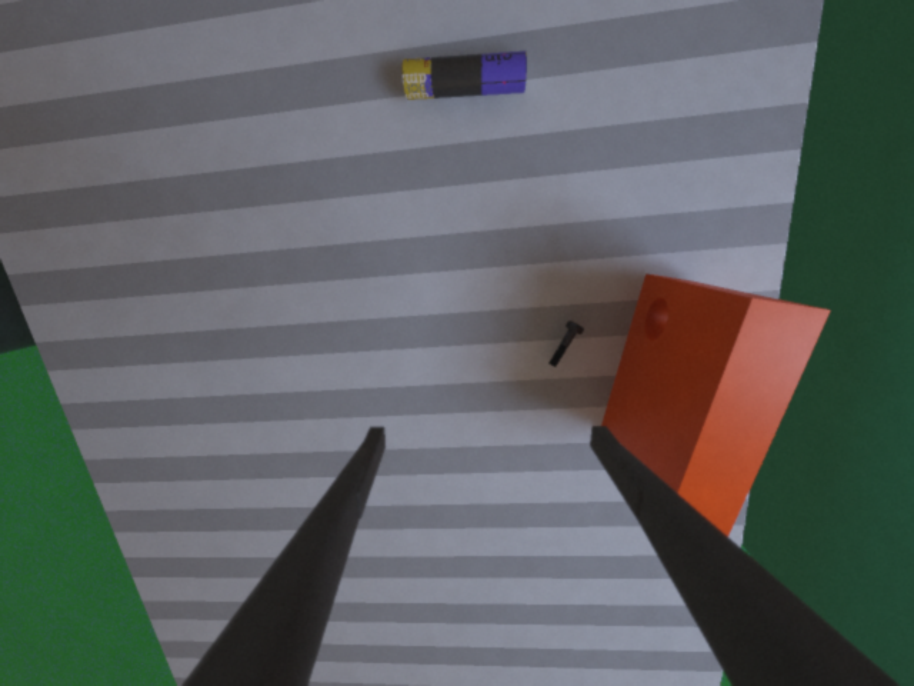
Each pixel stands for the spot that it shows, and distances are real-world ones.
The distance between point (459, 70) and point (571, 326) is 15.4 centimeters.
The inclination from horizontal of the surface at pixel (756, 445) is 0°.
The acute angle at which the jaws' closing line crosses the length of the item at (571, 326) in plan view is 64°.
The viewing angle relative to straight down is 17°.
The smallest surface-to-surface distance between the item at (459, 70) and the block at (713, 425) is 12.6 centimeters.
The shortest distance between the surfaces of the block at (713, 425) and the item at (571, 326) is 3.0 centimeters.
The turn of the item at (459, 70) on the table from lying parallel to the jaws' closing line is 1°.
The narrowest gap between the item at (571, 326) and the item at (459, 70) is 13.1 centimeters.
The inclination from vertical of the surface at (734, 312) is 0°.
